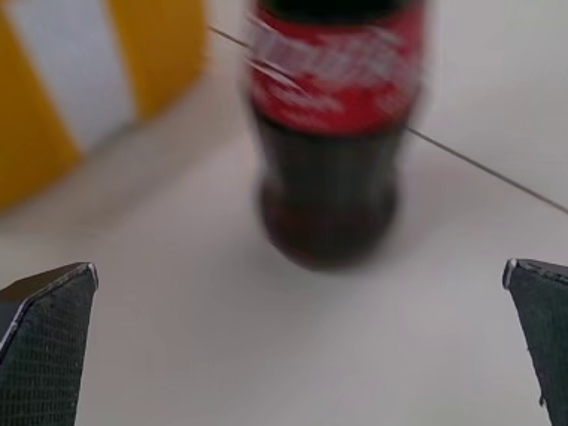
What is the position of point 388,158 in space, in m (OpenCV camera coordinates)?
(0.033, -0.017, 0.195)

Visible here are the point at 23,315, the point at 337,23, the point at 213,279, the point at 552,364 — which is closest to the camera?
the point at 23,315

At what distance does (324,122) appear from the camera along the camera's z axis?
0.171 m

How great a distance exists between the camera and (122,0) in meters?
0.242

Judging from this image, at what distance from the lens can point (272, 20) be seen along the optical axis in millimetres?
158

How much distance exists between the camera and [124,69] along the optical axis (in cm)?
26.4

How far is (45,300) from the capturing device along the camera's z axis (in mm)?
76

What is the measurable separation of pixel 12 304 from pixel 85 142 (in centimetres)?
21.1

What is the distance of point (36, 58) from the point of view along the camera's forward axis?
0.744 ft

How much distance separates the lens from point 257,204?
0.266m

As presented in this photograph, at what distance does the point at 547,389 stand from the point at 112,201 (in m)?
0.217

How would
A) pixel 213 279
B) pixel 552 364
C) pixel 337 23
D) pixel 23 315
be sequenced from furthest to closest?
1. pixel 213 279
2. pixel 337 23
3. pixel 552 364
4. pixel 23 315

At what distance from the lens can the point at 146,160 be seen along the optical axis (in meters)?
0.286

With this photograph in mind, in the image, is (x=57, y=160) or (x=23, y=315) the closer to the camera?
(x=23, y=315)

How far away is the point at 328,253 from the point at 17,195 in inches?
5.73

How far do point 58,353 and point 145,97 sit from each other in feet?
0.733

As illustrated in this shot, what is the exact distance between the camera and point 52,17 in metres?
0.221

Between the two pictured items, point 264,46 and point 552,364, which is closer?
point 552,364

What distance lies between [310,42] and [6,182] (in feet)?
0.537

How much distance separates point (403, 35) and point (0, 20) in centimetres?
14.3

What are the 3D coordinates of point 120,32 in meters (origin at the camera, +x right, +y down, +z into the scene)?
(-0.070, -0.078, 0.251)

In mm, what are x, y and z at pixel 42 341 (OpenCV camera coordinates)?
(-31, 17, 73)
